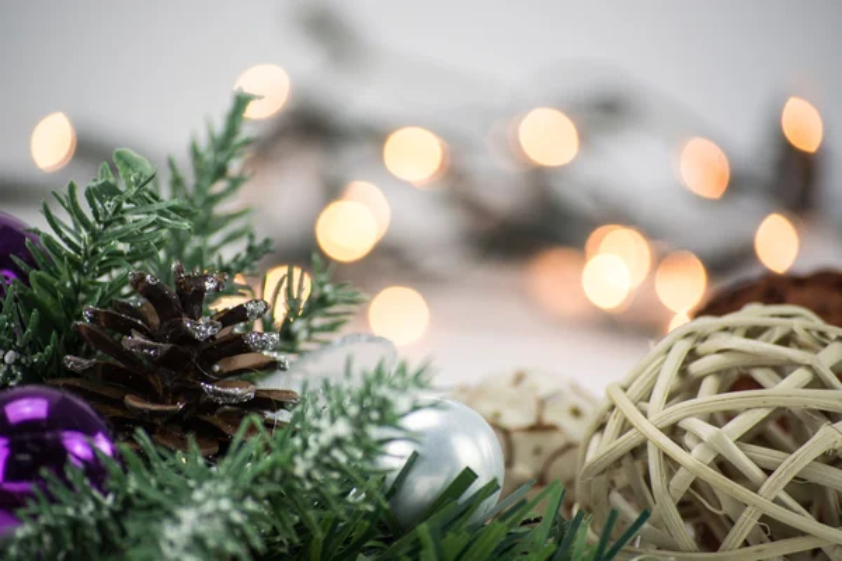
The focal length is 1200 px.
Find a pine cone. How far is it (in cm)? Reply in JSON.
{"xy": [177, 362], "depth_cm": 27.2}
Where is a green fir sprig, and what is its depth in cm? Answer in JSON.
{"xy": [215, 204], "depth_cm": 33.7}
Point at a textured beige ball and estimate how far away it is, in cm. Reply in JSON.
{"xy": [533, 425], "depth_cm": 34.6}
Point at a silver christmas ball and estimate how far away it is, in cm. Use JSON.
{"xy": [442, 457], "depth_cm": 26.8}
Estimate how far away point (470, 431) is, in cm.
27.3
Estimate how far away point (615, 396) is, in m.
0.308
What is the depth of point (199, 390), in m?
0.272
